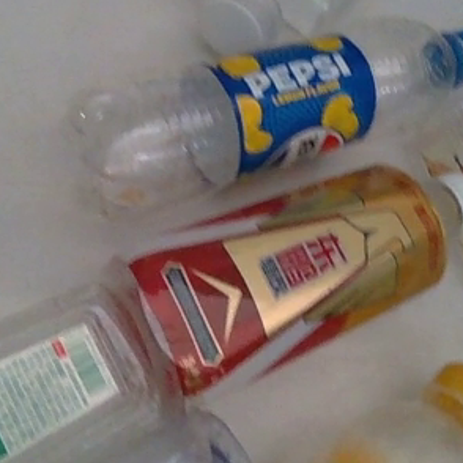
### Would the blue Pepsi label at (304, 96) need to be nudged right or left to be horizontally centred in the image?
left

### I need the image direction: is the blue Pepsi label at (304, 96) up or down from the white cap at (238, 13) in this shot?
down

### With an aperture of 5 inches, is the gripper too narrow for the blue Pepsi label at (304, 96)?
nope

